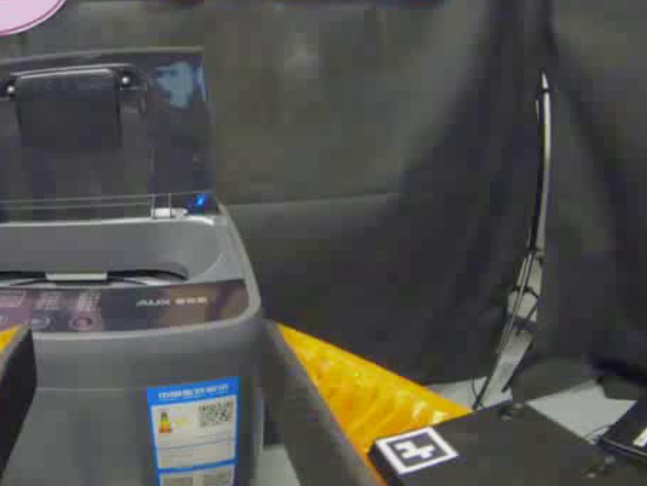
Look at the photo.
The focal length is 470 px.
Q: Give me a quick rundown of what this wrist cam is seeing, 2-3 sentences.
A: A top-loading washing machine stands on the left with its lid open and a label stuck on the front. Gripper fingers reach in from the bottom edge, and a flat piece with a square printed marker sits at the lower right. Dark fabric hangs across the background, with a thin upright arm-like object in front of it on the right.
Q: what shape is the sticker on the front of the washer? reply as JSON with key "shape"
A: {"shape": "rectangle"}
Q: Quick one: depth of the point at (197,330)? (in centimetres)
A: ~27.9 cm
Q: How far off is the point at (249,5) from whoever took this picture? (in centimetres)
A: ~63.8 cm
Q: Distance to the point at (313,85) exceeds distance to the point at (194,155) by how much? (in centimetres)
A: ~17.6 cm
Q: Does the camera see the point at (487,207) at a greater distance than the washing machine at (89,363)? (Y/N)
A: Y
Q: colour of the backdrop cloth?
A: Dark grey, almost black
